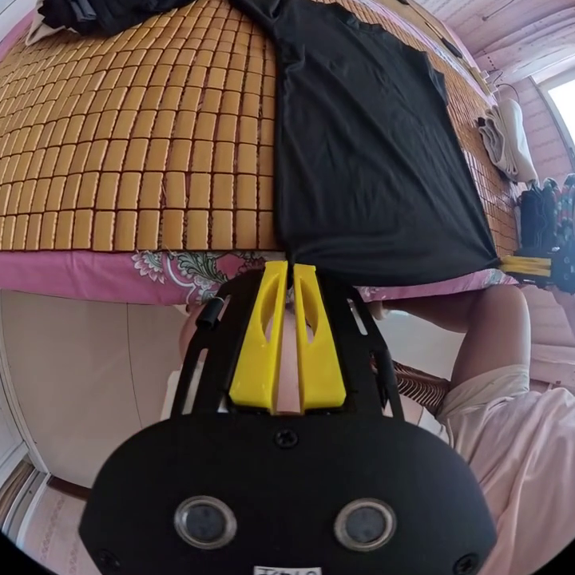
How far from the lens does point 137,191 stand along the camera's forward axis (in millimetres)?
193

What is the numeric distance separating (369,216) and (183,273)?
0.25m

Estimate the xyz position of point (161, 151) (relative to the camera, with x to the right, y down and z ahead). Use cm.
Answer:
(-14.3, -14.7, 19.8)

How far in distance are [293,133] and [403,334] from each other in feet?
3.87

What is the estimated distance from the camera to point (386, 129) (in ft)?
0.99

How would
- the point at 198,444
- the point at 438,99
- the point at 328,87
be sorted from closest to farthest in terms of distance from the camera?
the point at 198,444 → the point at 328,87 → the point at 438,99

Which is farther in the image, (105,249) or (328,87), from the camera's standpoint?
(328,87)

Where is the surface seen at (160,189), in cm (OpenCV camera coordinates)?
(-13.7, -9.9, 20.1)

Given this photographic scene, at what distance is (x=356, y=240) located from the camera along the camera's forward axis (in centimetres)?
27.4

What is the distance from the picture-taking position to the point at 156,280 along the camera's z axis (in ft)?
0.73

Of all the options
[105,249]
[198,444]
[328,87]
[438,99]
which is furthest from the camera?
[438,99]

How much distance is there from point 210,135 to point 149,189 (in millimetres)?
95

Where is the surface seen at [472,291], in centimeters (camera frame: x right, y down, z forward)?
(54.5, 2.6, 52.9)

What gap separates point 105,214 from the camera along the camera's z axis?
0.598ft

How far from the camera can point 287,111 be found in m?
0.24

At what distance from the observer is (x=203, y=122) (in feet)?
0.69

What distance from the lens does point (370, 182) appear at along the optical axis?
0.29m

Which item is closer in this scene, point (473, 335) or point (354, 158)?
point (354, 158)

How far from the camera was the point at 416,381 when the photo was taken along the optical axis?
1.251 ft

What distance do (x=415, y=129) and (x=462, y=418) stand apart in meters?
0.57

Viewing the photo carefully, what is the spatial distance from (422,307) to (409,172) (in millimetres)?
520

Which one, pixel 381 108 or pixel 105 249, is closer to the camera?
pixel 105 249

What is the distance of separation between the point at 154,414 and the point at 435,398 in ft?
2.92
